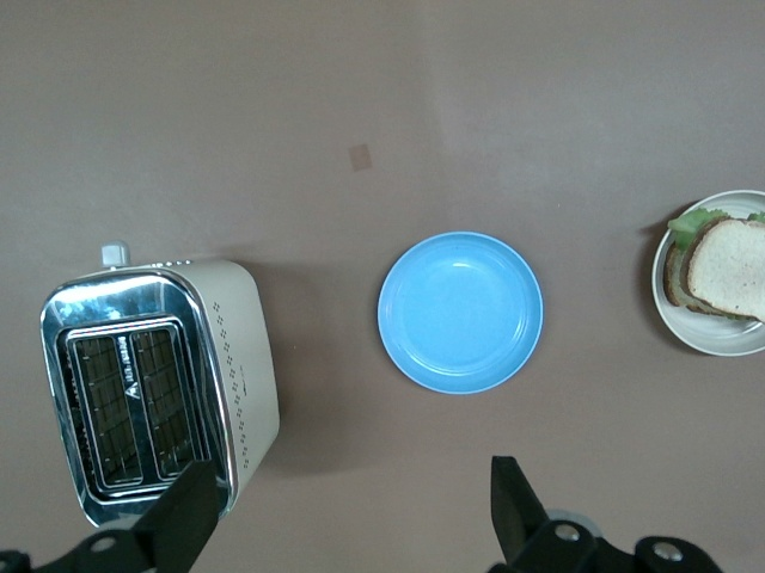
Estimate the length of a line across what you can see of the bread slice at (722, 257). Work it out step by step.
Physical span ≈ 10.6 cm
Opposite edges: (722, 220), (722, 312)
Span in the image = 312 − 220 = 92 px
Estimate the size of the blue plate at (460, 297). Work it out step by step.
Physical span ≈ 19.9 cm
Opposite edges: (378, 312), (542, 312)
Span in the image = 542 − 378 = 164 px
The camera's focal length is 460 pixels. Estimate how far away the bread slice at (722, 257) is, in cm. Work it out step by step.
Depth = focal length × physical span ÷ span in the image = 460 × 10.6 ÷ 92 = 53.0 cm
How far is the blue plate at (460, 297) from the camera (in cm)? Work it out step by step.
Depth = focal length × physical span ÷ span in the image = 460 × 19.9 ÷ 164 = 55.8 cm
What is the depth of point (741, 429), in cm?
59.2
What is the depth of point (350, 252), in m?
0.579
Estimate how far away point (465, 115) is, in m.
0.557
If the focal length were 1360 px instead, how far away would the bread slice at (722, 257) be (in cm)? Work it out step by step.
Depth = focal length × physical span ÷ span in the image = 1360 × 10.6 ÷ 92 = 156.7 cm
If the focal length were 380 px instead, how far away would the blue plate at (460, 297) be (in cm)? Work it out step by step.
Depth = focal length × physical span ÷ span in the image = 380 × 19.9 ÷ 164 = 46.1 cm
